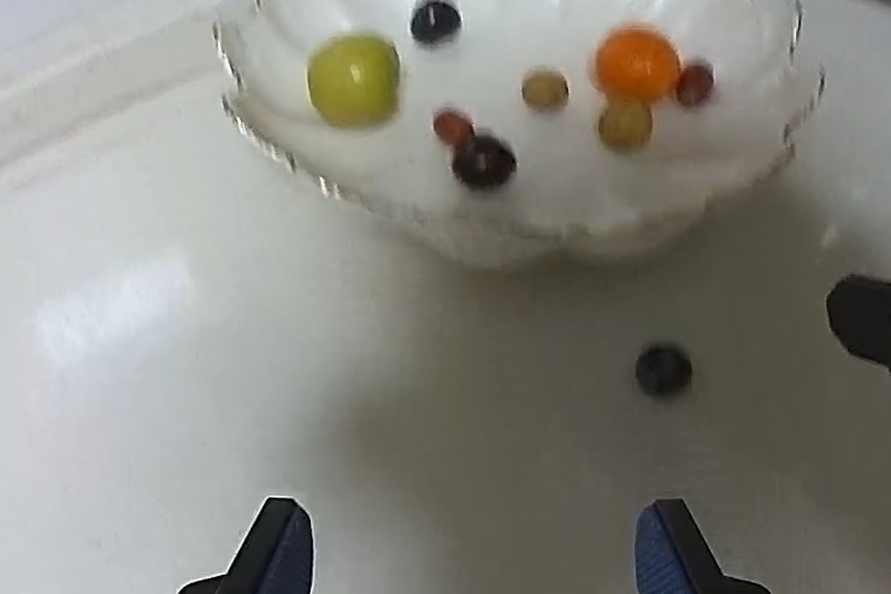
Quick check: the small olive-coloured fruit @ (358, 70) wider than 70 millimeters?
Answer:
Nope
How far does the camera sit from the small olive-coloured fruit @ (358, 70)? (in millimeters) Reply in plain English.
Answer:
The camera is 333 millimeters from the small olive-coloured fruit @ (358, 70).
